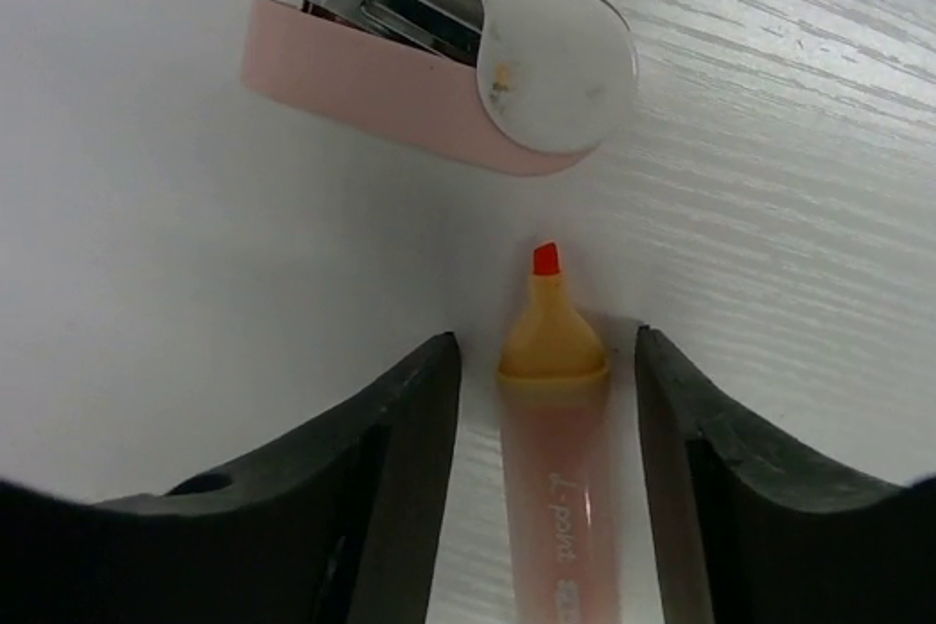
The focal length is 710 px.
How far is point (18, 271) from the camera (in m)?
0.15
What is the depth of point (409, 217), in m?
0.14
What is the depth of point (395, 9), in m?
0.12
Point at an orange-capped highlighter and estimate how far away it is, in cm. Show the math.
Position in the image: (554, 357)
Endpoints: (504, 464), (609, 460)
Size in pixels = sqrt((609 - 504)^2 + (464 - 460)^2) = 105 px
Actual size ≈ 2.2 cm
Distance from the camera = focal length * actual size / size in pixels = 710 * 2.2 / 105 = 14.9 cm
